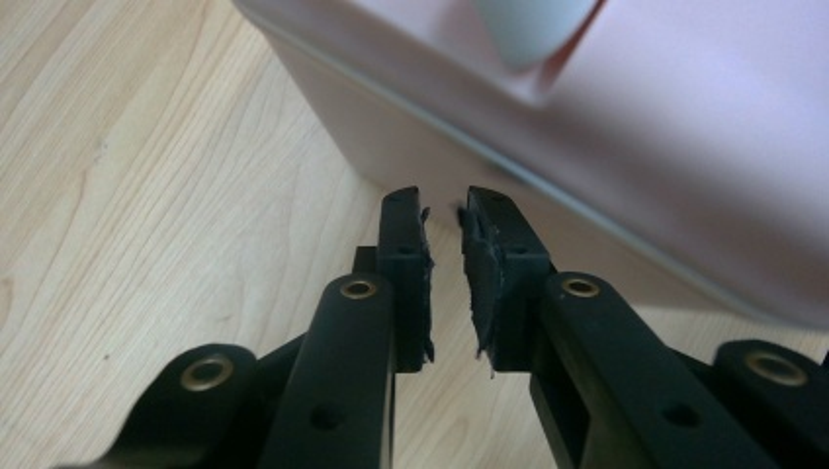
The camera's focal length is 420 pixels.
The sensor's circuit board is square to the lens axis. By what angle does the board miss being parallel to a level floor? 8 degrees
